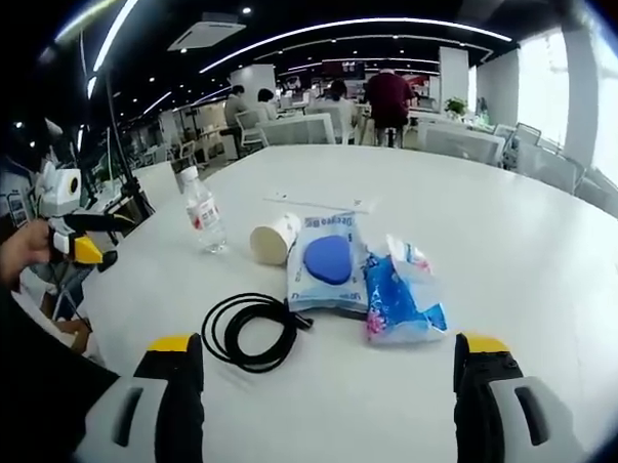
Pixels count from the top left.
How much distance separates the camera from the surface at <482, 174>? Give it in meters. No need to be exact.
Around 0.63 m.

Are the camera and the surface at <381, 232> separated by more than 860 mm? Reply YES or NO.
NO

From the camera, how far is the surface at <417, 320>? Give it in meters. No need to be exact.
I'd say 0.19 m.

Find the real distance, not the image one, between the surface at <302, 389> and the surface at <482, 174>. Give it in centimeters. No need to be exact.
Estimated: 91 cm.

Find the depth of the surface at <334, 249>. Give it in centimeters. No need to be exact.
Looks like 36 cm.

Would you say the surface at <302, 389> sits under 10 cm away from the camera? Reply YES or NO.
NO

